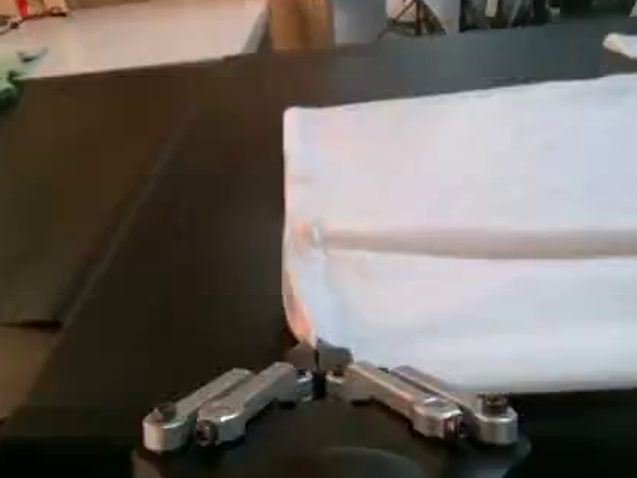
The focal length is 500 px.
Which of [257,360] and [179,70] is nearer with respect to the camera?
[257,360]

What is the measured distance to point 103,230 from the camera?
1.185 feet

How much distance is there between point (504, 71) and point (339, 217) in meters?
0.332

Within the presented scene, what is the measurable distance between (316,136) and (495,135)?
0.481 feet

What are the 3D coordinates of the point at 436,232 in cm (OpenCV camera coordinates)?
(7.2, -0.4, 31.1)

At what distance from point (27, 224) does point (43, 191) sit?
55 millimetres

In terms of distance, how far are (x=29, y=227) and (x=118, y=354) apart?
182 mm

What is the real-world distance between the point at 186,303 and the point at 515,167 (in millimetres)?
250

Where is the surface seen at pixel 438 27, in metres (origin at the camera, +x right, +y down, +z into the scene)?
(0.780, -1.388, 3.308)

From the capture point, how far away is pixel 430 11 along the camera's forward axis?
3120 millimetres

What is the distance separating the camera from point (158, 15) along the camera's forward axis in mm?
1008

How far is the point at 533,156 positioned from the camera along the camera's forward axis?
376 millimetres

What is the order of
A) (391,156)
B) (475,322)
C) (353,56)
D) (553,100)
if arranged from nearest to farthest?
(475,322), (391,156), (553,100), (353,56)

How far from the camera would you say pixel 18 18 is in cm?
115.9

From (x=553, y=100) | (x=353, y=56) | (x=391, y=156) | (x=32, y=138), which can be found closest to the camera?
(x=391, y=156)

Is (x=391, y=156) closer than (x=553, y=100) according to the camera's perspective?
Yes

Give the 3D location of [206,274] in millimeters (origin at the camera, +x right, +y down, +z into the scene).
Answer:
(-69, 22, 305)

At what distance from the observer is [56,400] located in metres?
0.231

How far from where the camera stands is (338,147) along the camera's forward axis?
0.415 metres

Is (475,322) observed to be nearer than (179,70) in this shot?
Yes

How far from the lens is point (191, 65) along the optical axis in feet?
2.220

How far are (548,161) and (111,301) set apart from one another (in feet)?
1.030

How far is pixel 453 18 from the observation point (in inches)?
125.44
